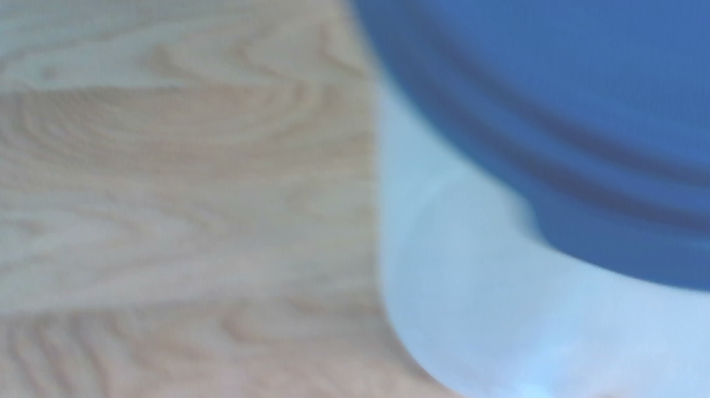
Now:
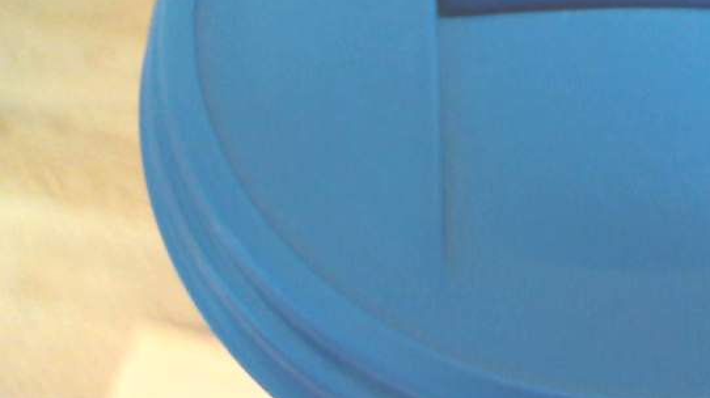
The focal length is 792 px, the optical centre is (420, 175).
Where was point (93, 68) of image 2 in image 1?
[300, 213]
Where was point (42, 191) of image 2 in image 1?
[303, 392]
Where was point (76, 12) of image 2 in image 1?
[252, 145]
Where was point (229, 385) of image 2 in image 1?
out of view
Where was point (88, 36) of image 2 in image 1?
[277, 172]
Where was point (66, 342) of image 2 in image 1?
out of view
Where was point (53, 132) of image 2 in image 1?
[285, 310]
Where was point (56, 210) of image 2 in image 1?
out of view
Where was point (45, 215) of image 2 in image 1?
out of view
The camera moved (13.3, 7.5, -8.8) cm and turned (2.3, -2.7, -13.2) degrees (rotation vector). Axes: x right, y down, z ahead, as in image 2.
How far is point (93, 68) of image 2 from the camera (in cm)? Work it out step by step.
Same point in image 1: (300, 213)
Lens distortion: small
Corrected for the turn = (300, 213) rotated by (-2.3, 2.7, 13.2) degrees = (328, 220)
Disparity in x = 328 - 93 = 235 px
Pixels from centre = 328 - 420 = -92 px
Depth = (focal length × move right - pixels from centre × move ahead) / disparity = (792 × 13.3 - (-92) × (-8.8)) / 235 = (10533.6 - 809.6) / 235 = 9724 / 235 = 41.4 cm
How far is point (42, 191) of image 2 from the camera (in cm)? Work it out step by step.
Same point in image 1: (303, 392)
Lens distortion: small
Corrected for the turn = (303, 392) rotated by (-2.3, 2.7, 13.2) degrees = (289, 396)
Disparity in x = 289 - 42 = 247 px
Pixels from centre = 289 - 420 = -131 px
Depth = (focal length × move right - pixels from centre × move ahead) / disparity = (792 × 13.3 - (-131) × (-8.8)) / 247 = (10533.6 - 1152.8) / 247 = 9380.8 / 247 = 38.0 cm
